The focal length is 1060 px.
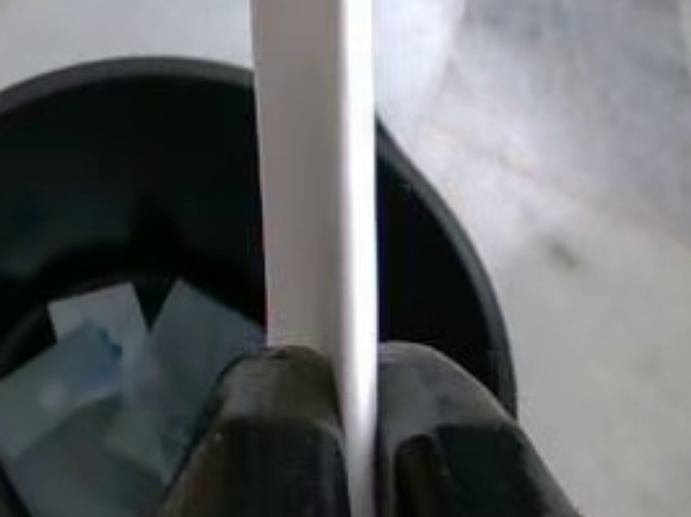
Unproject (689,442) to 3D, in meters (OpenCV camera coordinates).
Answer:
(0.251, 0.136, 0.798)

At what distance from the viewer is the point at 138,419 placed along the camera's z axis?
0.67m

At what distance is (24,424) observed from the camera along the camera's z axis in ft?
2.16

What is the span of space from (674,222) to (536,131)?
0.13 m

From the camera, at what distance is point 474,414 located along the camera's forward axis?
7.4 centimetres

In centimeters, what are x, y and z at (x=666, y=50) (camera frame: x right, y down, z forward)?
(24.7, -16.0, 85.6)

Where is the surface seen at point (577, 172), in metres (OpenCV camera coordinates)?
(0.172, -0.063, 0.815)

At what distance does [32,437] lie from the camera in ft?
2.16

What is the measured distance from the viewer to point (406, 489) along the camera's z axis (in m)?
0.07

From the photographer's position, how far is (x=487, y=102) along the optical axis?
80.6 cm

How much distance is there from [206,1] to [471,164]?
0.23 metres

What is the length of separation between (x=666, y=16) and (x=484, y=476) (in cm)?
85.3

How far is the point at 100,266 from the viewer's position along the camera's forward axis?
26.69 inches

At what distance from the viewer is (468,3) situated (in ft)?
2.68

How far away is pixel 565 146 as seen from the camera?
0.82 meters
